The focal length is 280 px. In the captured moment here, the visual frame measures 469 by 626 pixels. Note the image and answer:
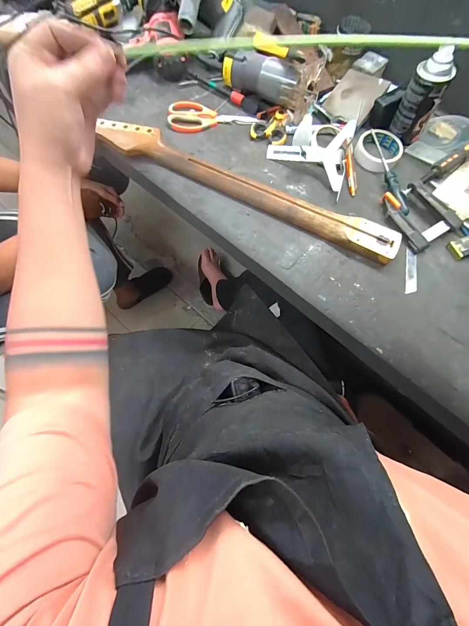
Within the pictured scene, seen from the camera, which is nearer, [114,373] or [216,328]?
[114,373]

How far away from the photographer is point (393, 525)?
19.0cm

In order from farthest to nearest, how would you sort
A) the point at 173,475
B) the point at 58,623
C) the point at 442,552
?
the point at 173,475
the point at 442,552
the point at 58,623

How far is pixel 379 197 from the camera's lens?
0.536m

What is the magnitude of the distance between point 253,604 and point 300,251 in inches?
17.40

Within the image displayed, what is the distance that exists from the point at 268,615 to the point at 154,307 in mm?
1149

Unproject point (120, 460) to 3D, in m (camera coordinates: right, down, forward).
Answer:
(-0.197, 0.255, 0.479)

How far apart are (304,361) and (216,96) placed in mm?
619

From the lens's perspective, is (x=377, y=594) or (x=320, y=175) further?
(x=320, y=175)

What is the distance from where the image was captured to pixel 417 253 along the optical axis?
19.66 inches

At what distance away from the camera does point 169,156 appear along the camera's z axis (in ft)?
1.734

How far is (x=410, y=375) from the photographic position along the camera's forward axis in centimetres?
41.5

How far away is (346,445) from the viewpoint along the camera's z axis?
250mm

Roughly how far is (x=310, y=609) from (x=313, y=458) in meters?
0.108

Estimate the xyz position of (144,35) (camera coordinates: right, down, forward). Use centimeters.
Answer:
(-19.9, -61.3, 61.5)

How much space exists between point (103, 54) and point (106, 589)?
0.444m

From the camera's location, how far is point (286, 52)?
51.9 cm

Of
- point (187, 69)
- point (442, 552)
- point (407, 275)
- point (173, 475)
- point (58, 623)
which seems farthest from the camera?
point (187, 69)

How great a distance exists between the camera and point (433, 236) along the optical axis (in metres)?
0.496

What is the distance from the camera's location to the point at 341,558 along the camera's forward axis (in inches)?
7.66

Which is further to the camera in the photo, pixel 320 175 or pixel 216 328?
pixel 216 328

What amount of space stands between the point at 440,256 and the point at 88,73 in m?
0.576

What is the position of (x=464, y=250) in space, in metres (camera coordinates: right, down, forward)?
(0.408, -0.110, 0.493)
